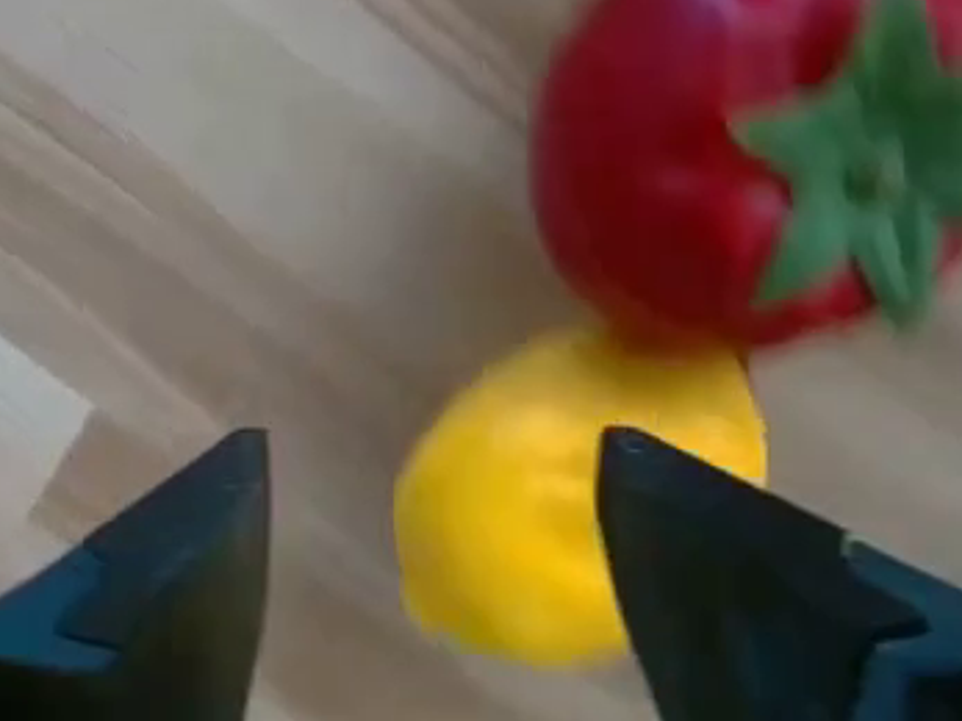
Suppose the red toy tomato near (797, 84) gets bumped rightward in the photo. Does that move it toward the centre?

No

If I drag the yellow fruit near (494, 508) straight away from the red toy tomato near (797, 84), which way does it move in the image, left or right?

Left

